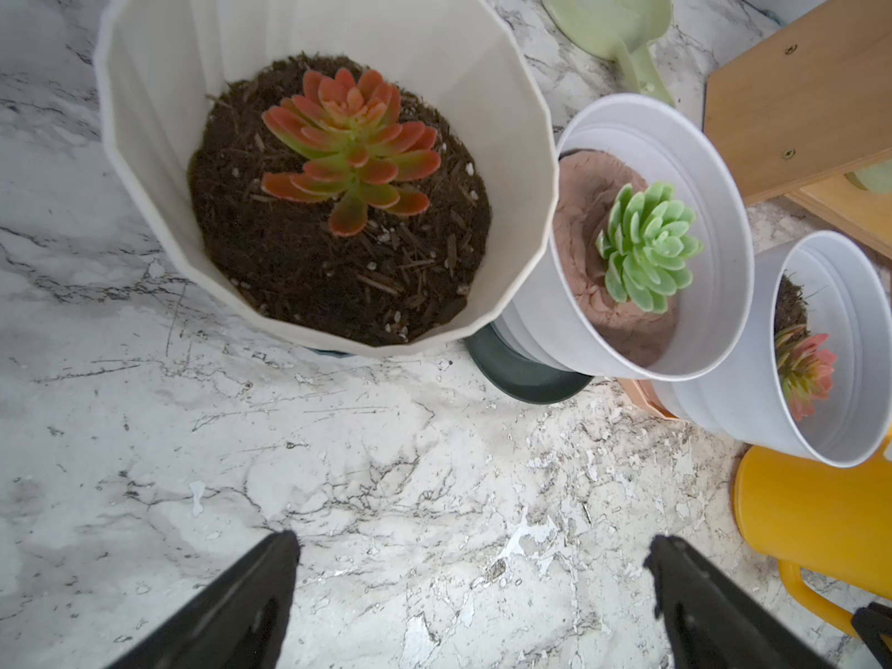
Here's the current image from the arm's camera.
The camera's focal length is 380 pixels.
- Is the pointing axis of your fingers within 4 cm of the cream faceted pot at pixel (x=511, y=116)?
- no
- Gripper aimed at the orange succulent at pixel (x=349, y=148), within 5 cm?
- no
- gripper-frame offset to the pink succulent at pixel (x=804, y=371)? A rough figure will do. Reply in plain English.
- The TCP reaches the pink succulent at pixel (x=804, y=371) after a tool-frame translation of 21 cm right, 3 cm down and 14 cm forward.
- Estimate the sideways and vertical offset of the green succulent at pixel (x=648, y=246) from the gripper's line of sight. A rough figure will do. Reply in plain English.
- I'd say 8 cm right and 4 cm up.
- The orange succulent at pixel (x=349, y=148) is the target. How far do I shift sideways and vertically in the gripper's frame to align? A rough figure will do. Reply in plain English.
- The in-plane displacement from the gripper axis to the orange succulent at pixel (x=349, y=148) amounts to 4 cm left and 8 cm up.
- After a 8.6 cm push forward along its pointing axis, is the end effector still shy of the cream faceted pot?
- yes
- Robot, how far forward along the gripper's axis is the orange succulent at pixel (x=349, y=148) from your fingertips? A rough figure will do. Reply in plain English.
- Something like 9 cm.
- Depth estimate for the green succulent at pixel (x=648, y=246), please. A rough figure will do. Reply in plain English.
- 18 cm.
